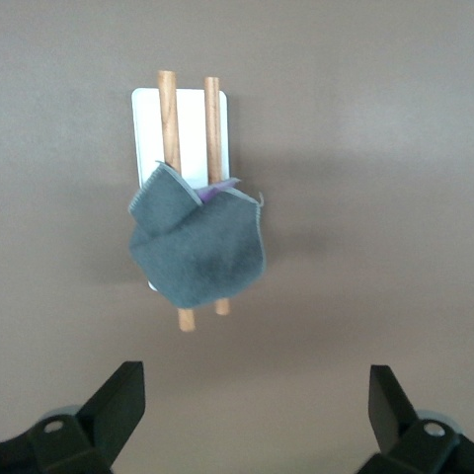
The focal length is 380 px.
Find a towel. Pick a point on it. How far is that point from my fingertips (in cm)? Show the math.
Where the fingertips would meet: at (258, 385), depth ≈ 16.4 cm
Towel: at (197, 247), depth ≈ 35.6 cm
Forward = object depth - fingertip depth = 35.6 - 16.4 = 19.2 cm
Right of the fingertips ≈ -6.9 cm
Down from the fingertips ≈ -5.7 cm
Straight-line distance = √(forward² + right² + down²) = √(19.2² + (-6.9)² + (-5.7)²) = 21.2 cm
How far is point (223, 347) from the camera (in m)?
0.538
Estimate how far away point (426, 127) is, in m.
0.542
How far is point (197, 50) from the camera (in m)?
0.438
